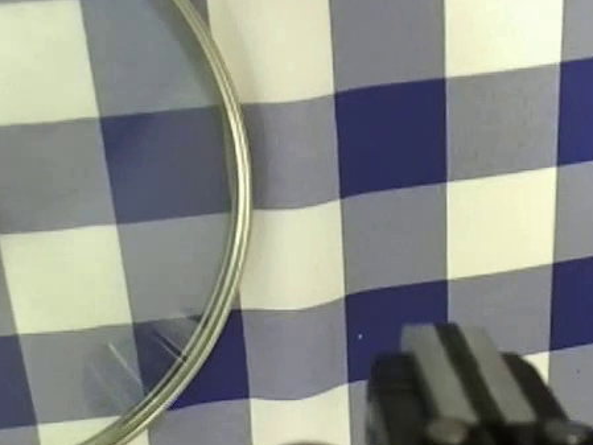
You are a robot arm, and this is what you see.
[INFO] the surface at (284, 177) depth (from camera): 36.9 cm.
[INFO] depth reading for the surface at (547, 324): 40.9 cm.
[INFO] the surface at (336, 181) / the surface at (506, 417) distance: 24.0 cm.
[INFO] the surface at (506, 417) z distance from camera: 13.8 cm.
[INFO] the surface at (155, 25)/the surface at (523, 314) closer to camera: The surface at (155, 25).
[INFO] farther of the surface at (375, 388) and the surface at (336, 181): The surface at (336, 181).
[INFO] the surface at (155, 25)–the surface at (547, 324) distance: 20.3 cm.
